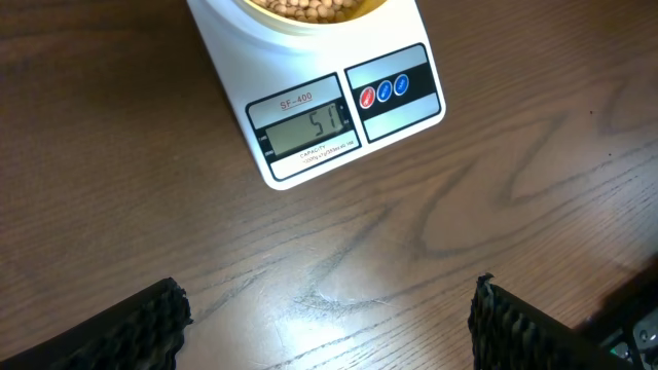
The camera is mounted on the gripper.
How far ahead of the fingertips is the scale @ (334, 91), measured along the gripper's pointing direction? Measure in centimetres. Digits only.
16.5
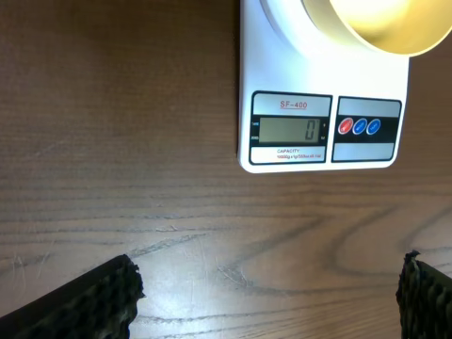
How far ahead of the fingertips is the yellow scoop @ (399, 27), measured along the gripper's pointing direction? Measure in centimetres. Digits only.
18.1
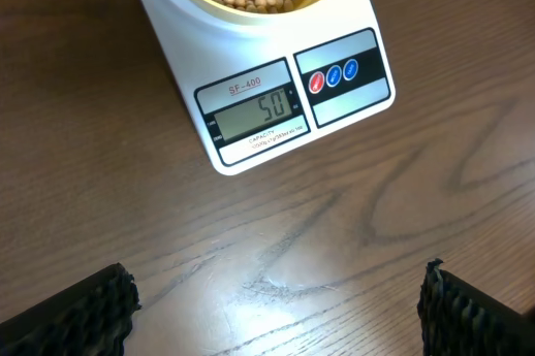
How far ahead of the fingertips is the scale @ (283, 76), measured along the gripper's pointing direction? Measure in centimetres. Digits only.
16.4
